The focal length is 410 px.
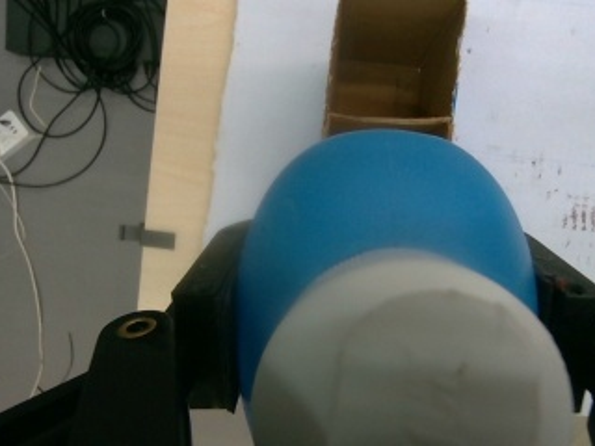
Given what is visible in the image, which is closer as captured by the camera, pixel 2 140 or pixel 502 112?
pixel 502 112

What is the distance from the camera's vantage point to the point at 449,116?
0.310 m

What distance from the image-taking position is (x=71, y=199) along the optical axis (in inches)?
51.64

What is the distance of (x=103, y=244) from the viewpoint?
1.307 m

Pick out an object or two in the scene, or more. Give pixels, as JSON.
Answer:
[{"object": "white cap", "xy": [413, 357]}]

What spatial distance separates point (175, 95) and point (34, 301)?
3.737ft

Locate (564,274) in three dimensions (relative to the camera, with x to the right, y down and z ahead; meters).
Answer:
(0.056, 0.011, 0.080)

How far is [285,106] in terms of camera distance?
0.489 meters

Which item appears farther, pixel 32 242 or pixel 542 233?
pixel 32 242

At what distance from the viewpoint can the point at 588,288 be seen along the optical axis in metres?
0.073

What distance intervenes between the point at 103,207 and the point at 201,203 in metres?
0.915

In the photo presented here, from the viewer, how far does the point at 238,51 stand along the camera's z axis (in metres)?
0.493

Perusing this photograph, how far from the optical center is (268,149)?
0.494 metres

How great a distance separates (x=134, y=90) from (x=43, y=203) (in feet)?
1.509

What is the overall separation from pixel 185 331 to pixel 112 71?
1.370 m

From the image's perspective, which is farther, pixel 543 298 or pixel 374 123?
pixel 374 123

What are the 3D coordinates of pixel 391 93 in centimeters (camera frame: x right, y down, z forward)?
(11.0, -15.0, 46.2)

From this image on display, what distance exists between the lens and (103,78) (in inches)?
49.62
